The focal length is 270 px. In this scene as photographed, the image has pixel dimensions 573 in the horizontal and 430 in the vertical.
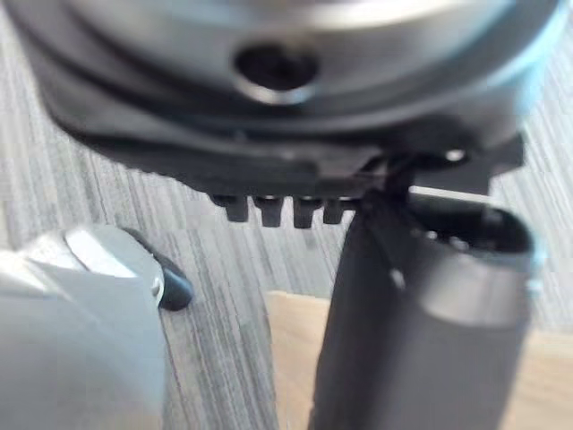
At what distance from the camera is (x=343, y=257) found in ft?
0.219

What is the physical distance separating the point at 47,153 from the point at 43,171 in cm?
3.5

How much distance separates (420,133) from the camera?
0.049 metres

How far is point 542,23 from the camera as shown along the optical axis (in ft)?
0.130

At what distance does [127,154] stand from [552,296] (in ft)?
4.201

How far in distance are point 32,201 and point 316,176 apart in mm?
654

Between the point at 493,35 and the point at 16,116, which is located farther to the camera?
the point at 16,116

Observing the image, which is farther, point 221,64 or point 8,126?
point 8,126

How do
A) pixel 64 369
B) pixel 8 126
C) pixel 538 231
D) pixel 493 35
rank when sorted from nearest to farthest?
pixel 493 35, pixel 64 369, pixel 8 126, pixel 538 231

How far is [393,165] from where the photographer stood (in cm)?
5.7

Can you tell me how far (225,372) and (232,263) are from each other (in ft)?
0.745

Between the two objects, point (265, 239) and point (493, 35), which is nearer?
point (493, 35)

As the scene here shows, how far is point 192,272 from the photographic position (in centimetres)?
56.1

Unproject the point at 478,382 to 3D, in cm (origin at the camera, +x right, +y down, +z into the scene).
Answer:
(2.9, 2.5, 4.3)

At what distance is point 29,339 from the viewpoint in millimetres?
151

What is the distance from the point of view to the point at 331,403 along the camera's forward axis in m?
0.062

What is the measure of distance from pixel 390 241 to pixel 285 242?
582 millimetres

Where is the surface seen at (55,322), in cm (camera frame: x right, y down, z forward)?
(-15.8, 6.0, 17.2)

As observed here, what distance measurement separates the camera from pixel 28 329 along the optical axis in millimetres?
153

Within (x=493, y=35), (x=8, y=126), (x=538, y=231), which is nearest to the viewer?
(x=493, y=35)

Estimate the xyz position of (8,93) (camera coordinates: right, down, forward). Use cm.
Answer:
(-54.9, -25.8, 48.5)

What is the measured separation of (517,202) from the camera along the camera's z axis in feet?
2.944

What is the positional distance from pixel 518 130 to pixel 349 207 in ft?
0.189
